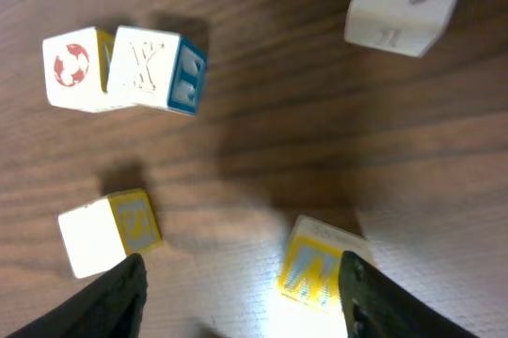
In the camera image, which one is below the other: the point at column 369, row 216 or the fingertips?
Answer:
The fingertips
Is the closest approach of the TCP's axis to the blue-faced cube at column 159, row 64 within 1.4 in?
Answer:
No
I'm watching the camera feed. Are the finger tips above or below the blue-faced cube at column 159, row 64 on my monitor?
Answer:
Below
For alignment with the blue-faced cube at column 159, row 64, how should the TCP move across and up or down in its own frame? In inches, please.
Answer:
Left: 1.2 in / up: 2.3 in
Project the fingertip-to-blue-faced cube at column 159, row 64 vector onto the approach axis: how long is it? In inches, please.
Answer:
About 2.2 in
